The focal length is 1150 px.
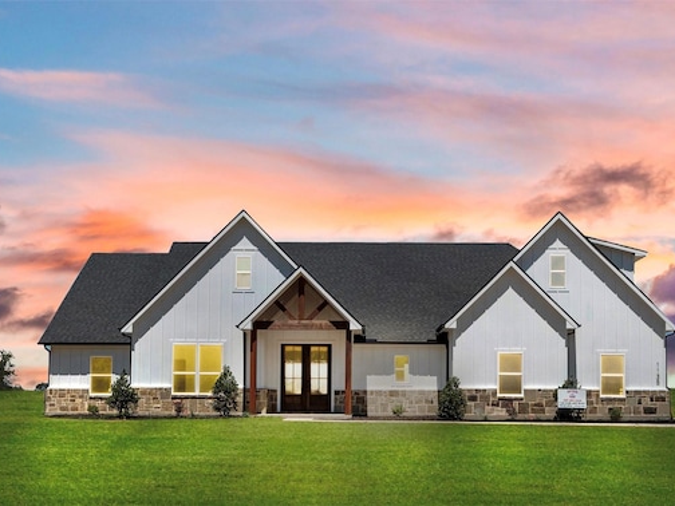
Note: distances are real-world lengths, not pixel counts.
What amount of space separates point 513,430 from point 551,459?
27.3ft

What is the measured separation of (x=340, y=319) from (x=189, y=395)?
661 cm

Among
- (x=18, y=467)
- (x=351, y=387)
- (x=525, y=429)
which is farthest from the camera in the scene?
(x=351, y=387)

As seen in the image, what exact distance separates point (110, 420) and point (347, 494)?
21183 millimetres

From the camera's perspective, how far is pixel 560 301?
4334 cm

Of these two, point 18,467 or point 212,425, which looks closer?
point 18,467

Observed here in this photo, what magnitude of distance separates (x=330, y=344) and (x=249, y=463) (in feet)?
61.5

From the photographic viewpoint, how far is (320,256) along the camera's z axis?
166 ft

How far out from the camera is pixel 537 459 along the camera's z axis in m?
27.5

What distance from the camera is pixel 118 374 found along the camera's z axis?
151 feet

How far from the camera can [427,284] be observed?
158ft

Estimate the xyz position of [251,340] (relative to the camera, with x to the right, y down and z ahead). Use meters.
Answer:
(-3.23, 3.28, 43.12)

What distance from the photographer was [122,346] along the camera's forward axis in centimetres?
4607

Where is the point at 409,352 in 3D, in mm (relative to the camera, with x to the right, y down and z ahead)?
(2749, 3829, 44102)

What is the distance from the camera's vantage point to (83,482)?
76.7 feet

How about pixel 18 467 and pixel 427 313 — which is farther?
pixel 427 313

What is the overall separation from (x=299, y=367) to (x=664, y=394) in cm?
1390

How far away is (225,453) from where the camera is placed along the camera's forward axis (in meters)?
28.6

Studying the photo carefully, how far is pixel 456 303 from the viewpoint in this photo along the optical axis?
4655 cm

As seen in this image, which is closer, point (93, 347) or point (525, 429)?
point (525, 429)

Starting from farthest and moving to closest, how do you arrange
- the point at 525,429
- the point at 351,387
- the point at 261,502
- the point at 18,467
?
the point at 351,387 > the point at 525,429 > the point at 18,467 > the point at 261,502

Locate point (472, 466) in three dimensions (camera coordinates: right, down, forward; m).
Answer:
(3.05, 4.85, 26.06)

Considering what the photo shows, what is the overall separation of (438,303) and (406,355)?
3.39m
